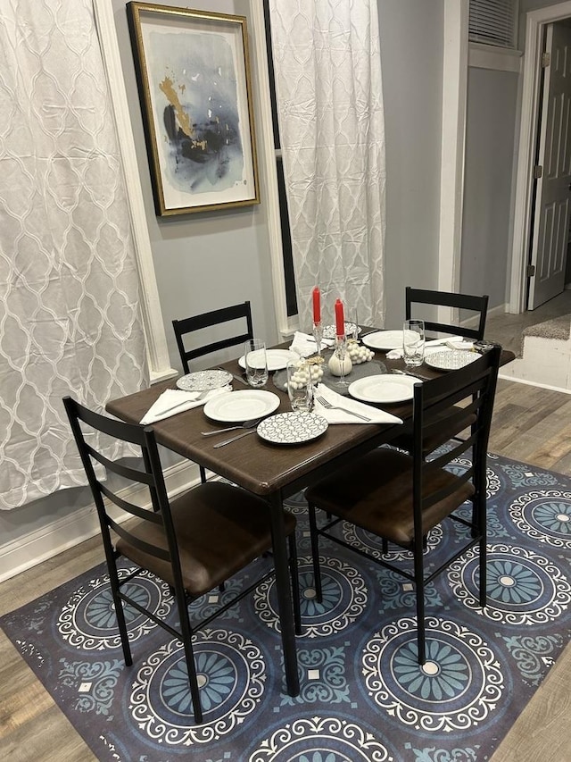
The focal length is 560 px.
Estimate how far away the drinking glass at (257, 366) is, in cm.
197.6
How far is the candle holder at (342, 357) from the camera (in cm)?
197.3
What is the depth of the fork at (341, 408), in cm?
174.5
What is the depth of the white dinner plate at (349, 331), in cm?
235.7
